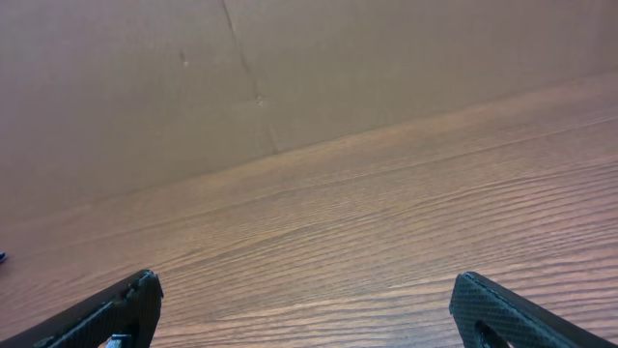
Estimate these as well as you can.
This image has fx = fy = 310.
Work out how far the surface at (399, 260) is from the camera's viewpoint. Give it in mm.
It's roughly 323 mm from the lens.
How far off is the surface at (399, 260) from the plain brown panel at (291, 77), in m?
Around 0.381 m, point to point.
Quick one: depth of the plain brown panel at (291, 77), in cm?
It's about 57.0 cm away.
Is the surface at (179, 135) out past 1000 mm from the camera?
no
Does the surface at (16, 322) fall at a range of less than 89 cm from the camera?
yes
